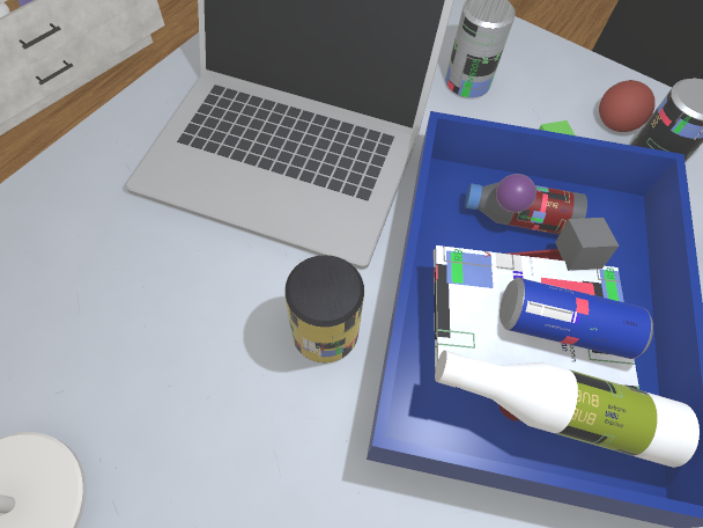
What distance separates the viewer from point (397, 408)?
54.9 cm

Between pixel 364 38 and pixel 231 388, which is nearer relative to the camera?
pixel 231 388

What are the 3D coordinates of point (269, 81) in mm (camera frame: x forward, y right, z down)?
(729, -111, -249)

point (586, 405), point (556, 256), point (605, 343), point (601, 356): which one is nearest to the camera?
point (586, 405)

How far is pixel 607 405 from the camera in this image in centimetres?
47.1

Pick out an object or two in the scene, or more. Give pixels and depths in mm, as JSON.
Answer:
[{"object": "can", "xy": [324, 307], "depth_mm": 483}, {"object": "ball", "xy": [627, 105], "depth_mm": 697}, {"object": "laptop", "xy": [301, 115], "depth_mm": 723}]

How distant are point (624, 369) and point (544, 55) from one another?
503 millimetres

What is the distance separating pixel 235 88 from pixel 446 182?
0.321 metres

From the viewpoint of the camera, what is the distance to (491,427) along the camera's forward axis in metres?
0.543

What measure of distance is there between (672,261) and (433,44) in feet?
1.199

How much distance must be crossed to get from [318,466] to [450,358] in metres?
0.171

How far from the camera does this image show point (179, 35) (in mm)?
2176

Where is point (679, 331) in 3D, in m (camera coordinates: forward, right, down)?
(0.554, 0.337, 0.070)

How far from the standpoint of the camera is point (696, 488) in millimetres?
479

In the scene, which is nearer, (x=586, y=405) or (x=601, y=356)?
(x=586, y=405)

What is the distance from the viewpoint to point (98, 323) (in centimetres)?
58.2

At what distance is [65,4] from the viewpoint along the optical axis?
1.548 meters

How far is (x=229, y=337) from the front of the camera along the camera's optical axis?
0.581m
